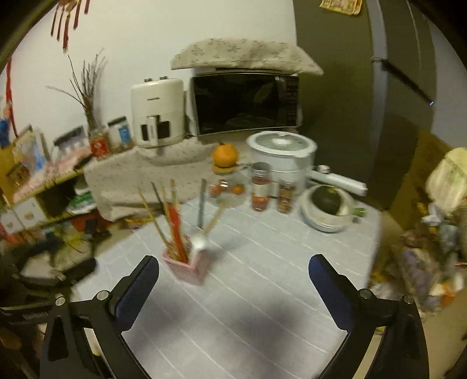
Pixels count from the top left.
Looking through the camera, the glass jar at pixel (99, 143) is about 57.4 centimeters away.
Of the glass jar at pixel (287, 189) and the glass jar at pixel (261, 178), the glass jar at pixel (261, 178) is taller.
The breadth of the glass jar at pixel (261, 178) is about 5.4 centimeters.
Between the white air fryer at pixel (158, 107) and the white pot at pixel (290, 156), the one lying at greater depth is the white air fryer.
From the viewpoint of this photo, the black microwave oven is 58.1 centimeters away.
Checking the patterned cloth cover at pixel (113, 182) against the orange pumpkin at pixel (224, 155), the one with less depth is the orange pumpkin.
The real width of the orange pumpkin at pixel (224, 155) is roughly 7.5 centimeters.
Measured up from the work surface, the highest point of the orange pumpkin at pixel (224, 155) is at 18.5 centimeters.
